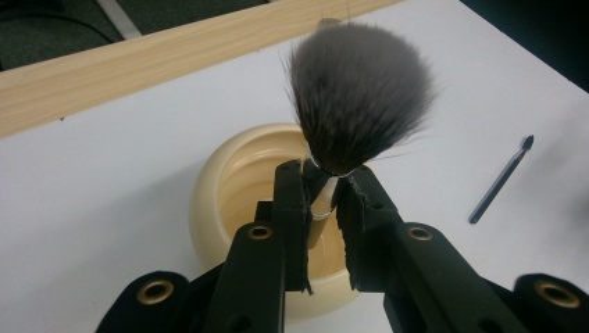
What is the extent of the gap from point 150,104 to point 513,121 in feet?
1.37

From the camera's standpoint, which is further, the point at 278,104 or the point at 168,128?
the point at 278,104

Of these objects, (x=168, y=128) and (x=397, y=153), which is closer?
(x=168, y=128)

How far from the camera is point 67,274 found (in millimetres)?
196

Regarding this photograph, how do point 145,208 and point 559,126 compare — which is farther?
point 559,126

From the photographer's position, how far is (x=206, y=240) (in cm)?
13.1

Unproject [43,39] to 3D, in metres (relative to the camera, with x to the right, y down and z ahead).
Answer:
(-0.969, -0.492, 1.156)

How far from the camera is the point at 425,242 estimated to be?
0.07 metres

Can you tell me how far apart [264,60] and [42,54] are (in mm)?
1239

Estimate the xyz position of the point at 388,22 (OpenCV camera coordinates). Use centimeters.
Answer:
(13.4, -20.7, 43.1)

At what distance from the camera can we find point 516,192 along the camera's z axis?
1.036ft

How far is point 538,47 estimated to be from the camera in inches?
20.60

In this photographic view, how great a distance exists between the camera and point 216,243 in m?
0.13

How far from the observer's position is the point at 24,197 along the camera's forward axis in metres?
0.21

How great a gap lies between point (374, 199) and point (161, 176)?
0.20 meters

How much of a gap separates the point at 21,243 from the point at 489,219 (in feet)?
1.25

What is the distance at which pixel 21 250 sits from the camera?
0.20 m
